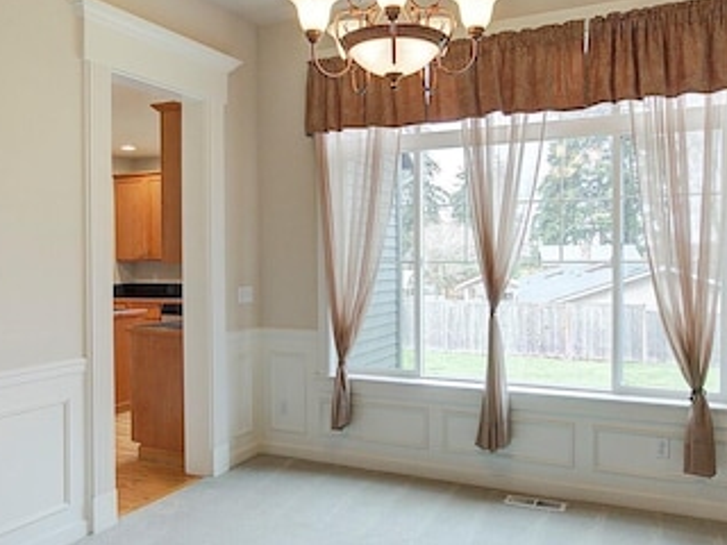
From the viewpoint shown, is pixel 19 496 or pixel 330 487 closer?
pixel 19 496

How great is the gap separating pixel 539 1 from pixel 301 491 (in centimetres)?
322

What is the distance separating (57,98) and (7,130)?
325 millimetres

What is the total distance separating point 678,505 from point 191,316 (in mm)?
3068

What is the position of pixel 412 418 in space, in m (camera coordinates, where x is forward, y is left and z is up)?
(4.22, -0.32, -0.94)

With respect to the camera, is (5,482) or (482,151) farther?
(482,151)

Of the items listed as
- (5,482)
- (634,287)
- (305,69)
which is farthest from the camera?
(305,69)

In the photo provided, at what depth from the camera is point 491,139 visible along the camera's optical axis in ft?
12.7

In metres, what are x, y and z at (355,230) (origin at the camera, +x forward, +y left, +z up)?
(4.26, 0.05, 0.28)

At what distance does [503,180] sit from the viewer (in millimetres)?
3855

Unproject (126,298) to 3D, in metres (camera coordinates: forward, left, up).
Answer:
(7.60, 2.76, -0.30)

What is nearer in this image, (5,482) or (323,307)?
(5,482)

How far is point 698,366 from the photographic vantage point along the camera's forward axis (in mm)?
3371

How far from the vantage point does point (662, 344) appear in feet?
11.9

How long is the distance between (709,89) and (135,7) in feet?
10.2

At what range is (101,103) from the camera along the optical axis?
3339 mm

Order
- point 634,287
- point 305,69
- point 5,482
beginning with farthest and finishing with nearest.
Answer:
1. point 305,69
2. point 634,287
3. point 5,482

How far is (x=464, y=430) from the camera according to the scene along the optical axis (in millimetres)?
4065

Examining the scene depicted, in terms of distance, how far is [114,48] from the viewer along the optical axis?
11.2 ft

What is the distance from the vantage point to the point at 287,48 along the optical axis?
448 cm

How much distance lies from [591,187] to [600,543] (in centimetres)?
190

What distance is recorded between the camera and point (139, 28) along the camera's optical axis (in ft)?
11.6

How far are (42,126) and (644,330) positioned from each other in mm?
3322
